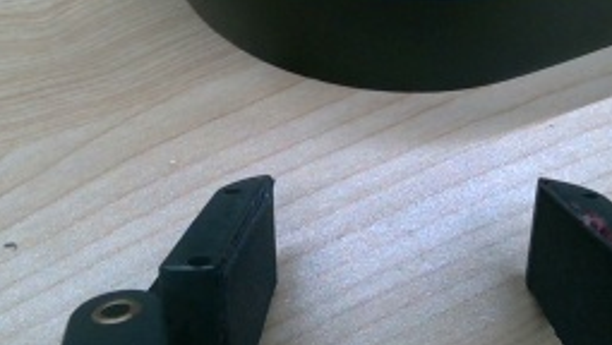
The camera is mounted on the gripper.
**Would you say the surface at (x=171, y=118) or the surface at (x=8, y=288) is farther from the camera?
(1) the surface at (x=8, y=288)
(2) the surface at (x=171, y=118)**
2

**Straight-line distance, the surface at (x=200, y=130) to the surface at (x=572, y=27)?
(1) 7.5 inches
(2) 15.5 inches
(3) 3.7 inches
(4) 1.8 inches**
3

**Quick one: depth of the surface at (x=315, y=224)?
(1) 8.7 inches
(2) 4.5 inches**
2

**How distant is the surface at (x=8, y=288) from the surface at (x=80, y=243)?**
0.6 inches

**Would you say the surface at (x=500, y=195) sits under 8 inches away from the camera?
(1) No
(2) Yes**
2

